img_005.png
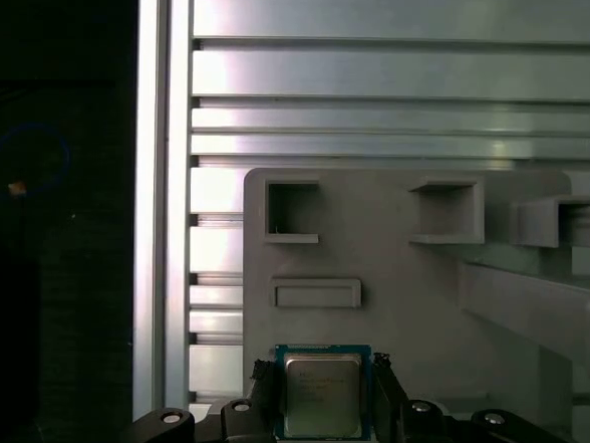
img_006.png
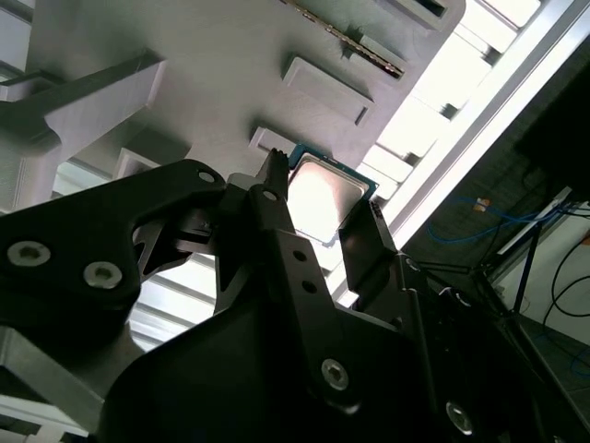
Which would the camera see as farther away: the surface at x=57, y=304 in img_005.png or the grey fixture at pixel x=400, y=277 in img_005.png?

surface at x=57, y=304 in img_005.png

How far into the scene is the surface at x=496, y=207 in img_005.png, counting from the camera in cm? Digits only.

26.0

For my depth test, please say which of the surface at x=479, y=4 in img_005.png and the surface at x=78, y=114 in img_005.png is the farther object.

surface at x=78, y=114 in img_005.png

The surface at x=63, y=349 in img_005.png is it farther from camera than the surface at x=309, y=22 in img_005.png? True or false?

True.

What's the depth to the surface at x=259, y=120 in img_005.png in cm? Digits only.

27.0

